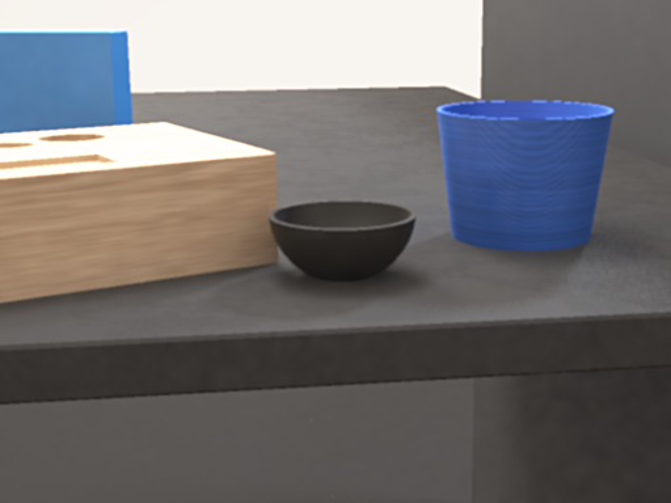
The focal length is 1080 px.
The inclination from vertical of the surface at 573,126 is 7 degrees.
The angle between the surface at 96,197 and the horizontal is 90 degrees.
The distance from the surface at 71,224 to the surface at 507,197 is 266 mm.
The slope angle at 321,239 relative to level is 78 degrees.
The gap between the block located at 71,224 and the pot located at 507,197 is 118 mm.
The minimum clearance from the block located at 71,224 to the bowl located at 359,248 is 6 mm.
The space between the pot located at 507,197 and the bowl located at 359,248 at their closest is 60 mm.
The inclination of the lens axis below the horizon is 14 degrees.
